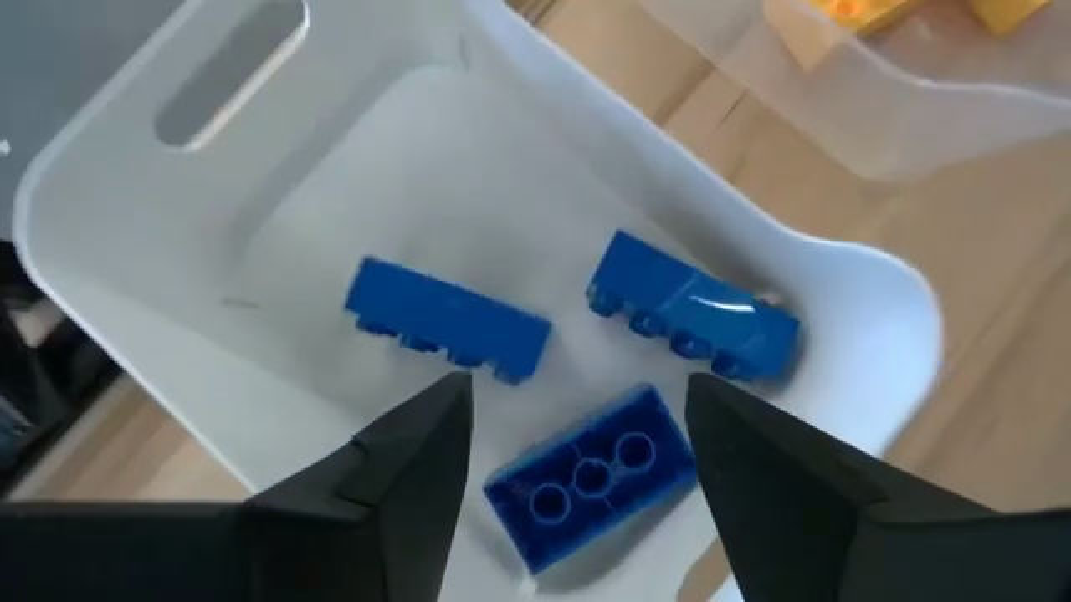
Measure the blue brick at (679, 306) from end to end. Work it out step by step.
Actual size ≈ 6.6 cm
Edge pixels: (599, 267), (791, 362)
Apparent size = √((791 - 599)² + (362 - 267)²) = 214 px
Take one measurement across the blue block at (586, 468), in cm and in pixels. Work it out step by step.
Actual size ≈ 3.1 cm
Edge pixels: (566, 433), (617, 522)
Apparent size = √((617 - 566)² + (522 - 433)²) = 103 px
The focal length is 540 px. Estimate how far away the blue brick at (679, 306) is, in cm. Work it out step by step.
Depth = focal length · actual size / apparent size = 540 · 6.6 / 214 = 16.7 cm
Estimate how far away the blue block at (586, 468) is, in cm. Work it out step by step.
Depth = focal length · actual size / apparent size = 540 · 3.1 / 103 = 16.3 cm
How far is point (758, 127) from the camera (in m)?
0.205
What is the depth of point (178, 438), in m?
0.205
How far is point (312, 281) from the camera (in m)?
0.204
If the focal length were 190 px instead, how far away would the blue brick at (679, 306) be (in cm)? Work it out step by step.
Depth = focal length · actual size / apparent size = 190 · 6.6 / 214 = 5.9 cm
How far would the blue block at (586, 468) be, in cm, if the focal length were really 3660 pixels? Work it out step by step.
Depth = focal length · actual size / apparent size = 3660 · 3.1 / 103 = 110.2 cm
